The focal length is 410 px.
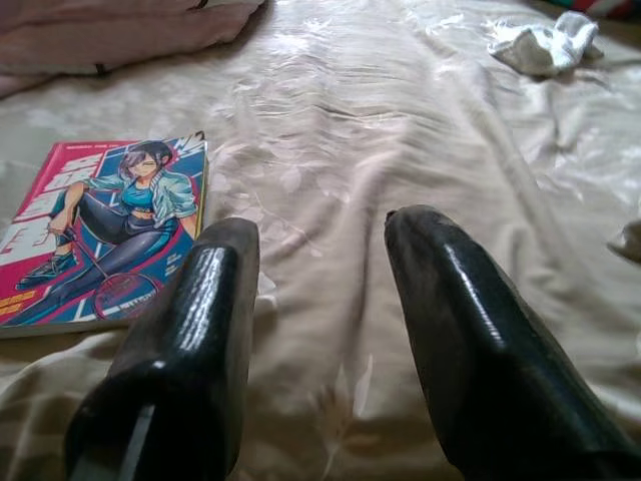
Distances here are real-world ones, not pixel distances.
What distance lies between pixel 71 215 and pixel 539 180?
0.376m

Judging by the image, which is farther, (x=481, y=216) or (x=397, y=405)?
(x=481, y=216)

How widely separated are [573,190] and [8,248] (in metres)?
0.433

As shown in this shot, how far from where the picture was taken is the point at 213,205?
0.296 meters

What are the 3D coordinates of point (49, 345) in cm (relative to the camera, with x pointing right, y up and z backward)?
(-14.8, -6.0, -21.9)

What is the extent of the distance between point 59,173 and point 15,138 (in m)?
0.072

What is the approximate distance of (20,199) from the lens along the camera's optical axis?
11.35 inches

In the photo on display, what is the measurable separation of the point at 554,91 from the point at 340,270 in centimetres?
39.0

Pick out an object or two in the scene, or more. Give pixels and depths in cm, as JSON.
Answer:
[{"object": "magazine", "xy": [105, 230], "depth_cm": 26.6}]

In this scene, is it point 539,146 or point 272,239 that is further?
point 539,146

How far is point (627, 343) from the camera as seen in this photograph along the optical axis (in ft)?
0.813

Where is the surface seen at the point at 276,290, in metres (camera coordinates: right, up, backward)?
(-0.027, -0.034, -0.253)

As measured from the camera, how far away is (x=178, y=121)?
1.216ft

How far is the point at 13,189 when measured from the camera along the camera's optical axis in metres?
0.294

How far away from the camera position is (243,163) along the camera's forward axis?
0.336 meters

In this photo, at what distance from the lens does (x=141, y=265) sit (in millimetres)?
248

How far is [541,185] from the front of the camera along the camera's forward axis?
350 millimetres

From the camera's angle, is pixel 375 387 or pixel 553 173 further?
pixel 553 173
